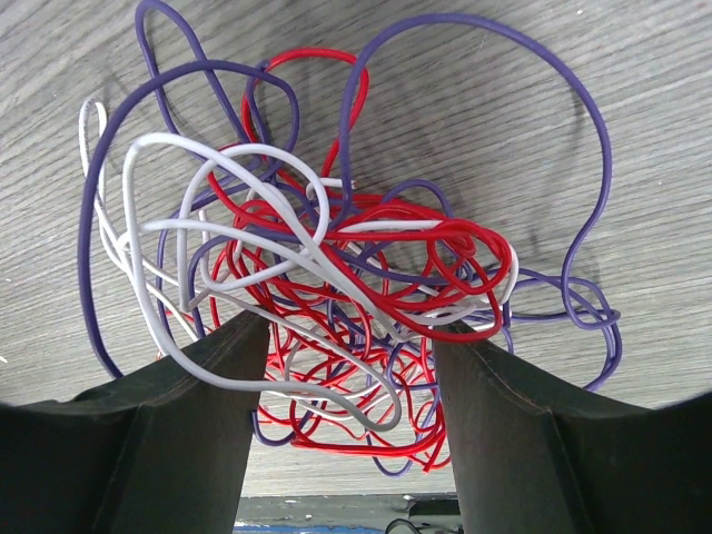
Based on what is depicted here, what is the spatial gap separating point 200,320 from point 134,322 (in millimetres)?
42

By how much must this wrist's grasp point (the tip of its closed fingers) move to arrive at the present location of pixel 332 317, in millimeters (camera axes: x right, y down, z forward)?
(-6, 0, 6)

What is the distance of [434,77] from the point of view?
0.11 meters

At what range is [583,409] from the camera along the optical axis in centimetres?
6.7

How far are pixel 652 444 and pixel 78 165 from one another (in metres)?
0.16

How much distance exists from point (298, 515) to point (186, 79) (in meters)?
0.34

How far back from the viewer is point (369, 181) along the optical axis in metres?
0.13

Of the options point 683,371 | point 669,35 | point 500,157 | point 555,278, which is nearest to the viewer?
point 669,35

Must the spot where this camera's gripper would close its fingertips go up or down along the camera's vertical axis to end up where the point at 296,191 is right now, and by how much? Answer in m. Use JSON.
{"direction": "up", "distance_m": 0.040}

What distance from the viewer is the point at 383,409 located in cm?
21.2

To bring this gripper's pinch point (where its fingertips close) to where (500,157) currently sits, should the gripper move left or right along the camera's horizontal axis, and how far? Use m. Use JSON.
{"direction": "right", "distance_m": 0.041}

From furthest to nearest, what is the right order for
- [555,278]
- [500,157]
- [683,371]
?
[683,371] > [555,278] > [500,157]

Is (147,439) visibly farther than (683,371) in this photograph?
No

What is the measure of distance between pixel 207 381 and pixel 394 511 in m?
0.27

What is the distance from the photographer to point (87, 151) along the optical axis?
0.14 metres

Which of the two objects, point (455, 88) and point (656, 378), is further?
point (656, 378)

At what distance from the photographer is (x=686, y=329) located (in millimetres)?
150

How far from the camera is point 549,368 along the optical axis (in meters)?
0.17

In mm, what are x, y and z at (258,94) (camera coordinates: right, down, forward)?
(-26, -46, 116)

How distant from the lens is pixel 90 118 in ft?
0.42

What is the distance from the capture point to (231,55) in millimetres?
110

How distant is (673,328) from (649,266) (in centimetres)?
3.3

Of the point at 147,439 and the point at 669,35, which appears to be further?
the point at 669,35

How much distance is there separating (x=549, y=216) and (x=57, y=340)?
0.23 m

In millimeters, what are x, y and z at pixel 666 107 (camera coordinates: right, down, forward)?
(74, -38, 103)

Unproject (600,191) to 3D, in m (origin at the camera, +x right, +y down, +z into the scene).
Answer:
(0.067, -0.021, 0.120)

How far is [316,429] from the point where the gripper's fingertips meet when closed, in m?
0.12
